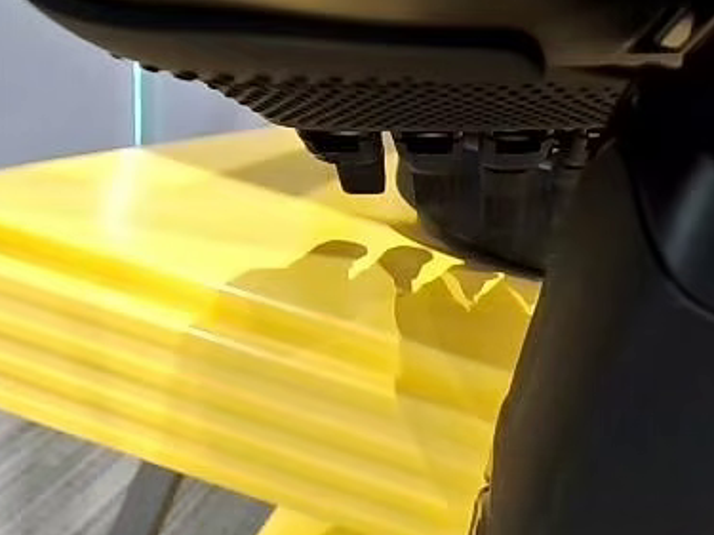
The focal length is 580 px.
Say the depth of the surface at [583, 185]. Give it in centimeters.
around 6.0 cm

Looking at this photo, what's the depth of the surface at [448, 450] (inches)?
around 5.2 in

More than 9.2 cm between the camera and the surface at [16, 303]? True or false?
true

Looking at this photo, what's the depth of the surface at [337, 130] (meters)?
around 0.099 m

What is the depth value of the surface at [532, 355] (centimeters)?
around 6.9 cm

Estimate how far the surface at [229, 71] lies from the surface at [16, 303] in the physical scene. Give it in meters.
around 0.126 m

